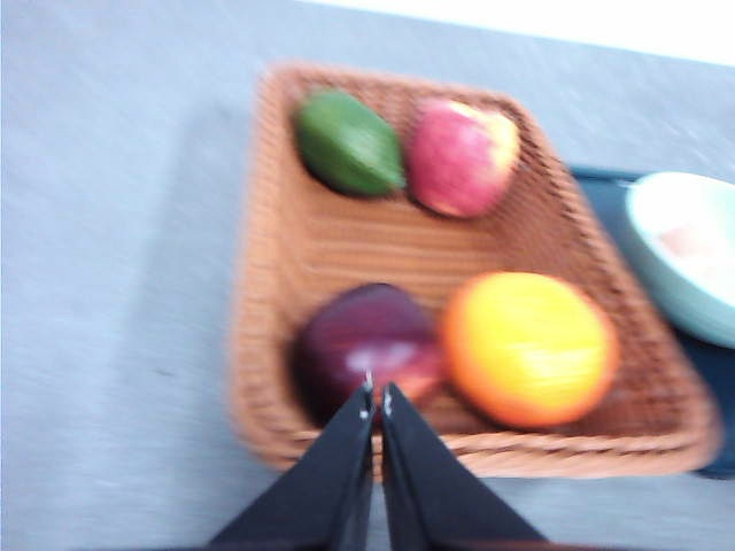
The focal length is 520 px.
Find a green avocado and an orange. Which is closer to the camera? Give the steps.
Green avocado: pixel (348, 146), depth ≈ 33.2 cm
Orange: pixel (530, 343), depth ≈ 22.2 cm
Depths: 22.2 < 33.2
Closer: orange
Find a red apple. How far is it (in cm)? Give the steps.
Location: (463, 148)
Opposite edges: (408, 149), (513, 171)
Size in pixels = sqrt((513 - 408)^2 + (171 - 149)^2) = 107 px
Actual size ≈ 6.9 cm
Depth = focal length * actual size / size in pixels = 520 * 6.9 / 107 = 33.5 cm
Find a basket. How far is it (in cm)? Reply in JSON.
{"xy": [317, 243], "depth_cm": 32.6}
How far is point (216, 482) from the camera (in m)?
0.23
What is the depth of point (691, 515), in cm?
25.3
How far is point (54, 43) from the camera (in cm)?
46.8
